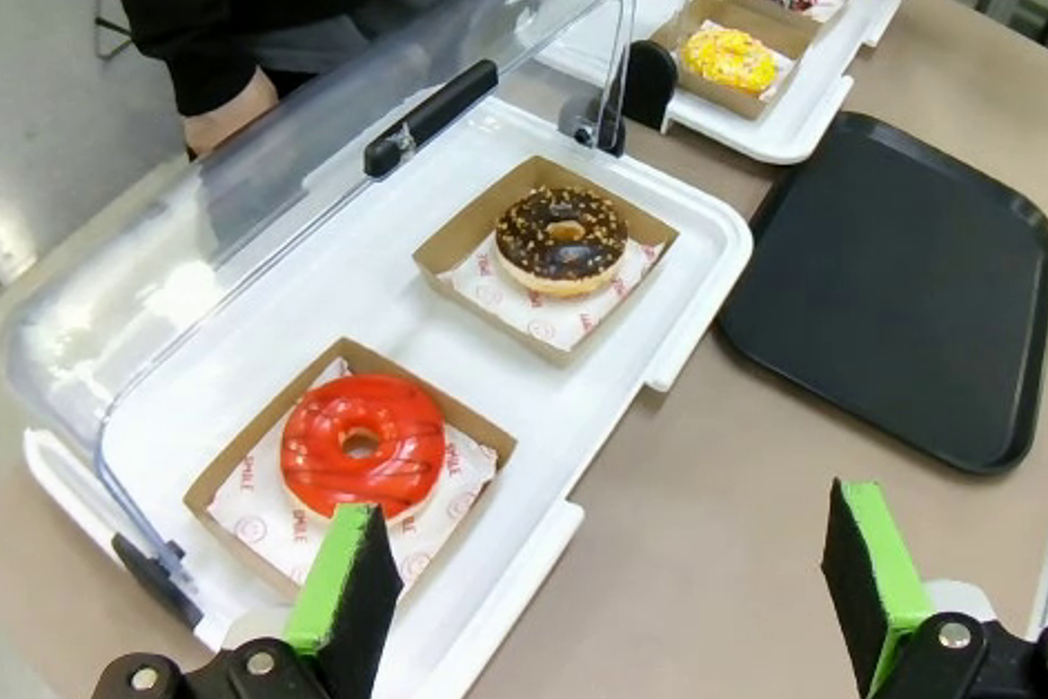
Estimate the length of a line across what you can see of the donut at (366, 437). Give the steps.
True size ≈ 9.1 cm
Edge pixels: (283, 440), (443, 451)
Size in pixels = √((443 - 283)² + (451 - 440)²) = 160 px
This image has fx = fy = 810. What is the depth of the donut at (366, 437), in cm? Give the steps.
Depth = focal length · true size / size in pixels = 810 · 9.1 / 160 = 46.1 cm
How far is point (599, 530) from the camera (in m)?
0.451
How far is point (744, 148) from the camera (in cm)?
66.6
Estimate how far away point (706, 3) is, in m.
0.812
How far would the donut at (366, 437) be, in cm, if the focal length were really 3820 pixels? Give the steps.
Depth = focal length · true size / size in pixels = 3820 · 9.1 / 160 = 217.3 cm
